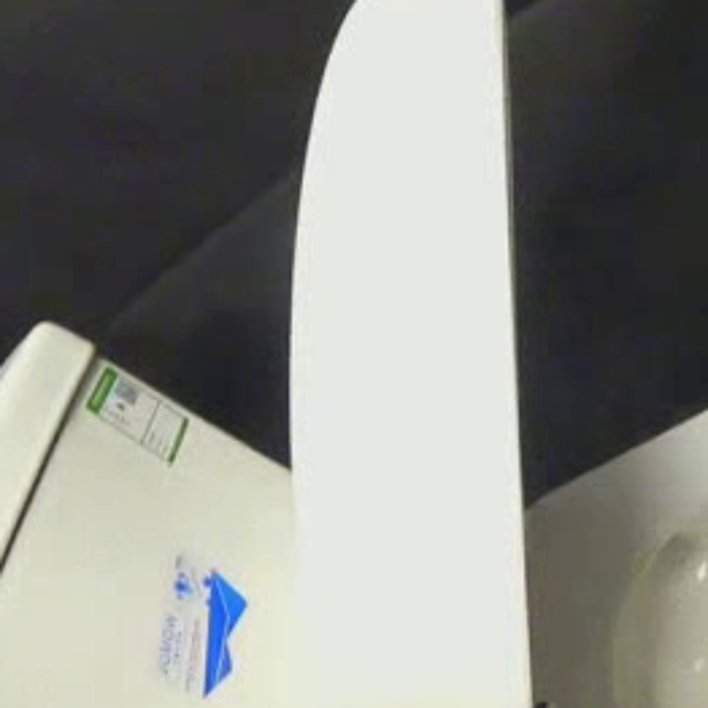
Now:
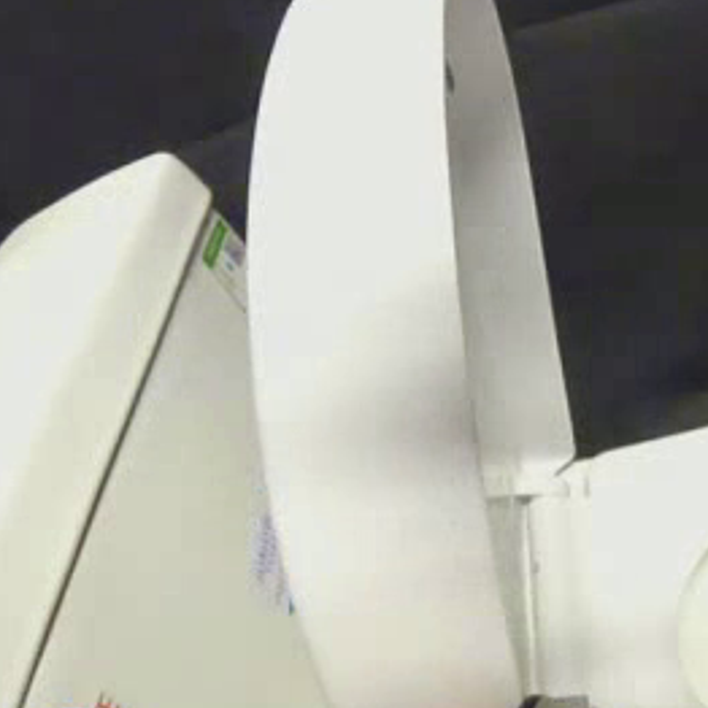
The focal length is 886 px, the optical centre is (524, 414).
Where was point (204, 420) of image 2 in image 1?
[122, 534]
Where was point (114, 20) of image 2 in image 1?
[47, 193]
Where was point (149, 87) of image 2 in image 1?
[85, 258]
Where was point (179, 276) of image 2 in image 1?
[60, 419]
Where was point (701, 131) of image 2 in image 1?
[618, 138]
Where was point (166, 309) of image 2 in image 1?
[69, 447]
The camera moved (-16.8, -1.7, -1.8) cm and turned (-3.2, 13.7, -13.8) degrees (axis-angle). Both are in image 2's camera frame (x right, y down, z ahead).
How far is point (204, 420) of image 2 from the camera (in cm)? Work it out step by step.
In image 1: (122, 534)
Lens distortion: too large to triangulate
Depth ≈ 38.5 cm
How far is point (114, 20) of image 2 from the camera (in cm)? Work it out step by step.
In image 1: (47, 193)
Lens distortion: too large to triangulate
Depth ≈ 53.9 cm
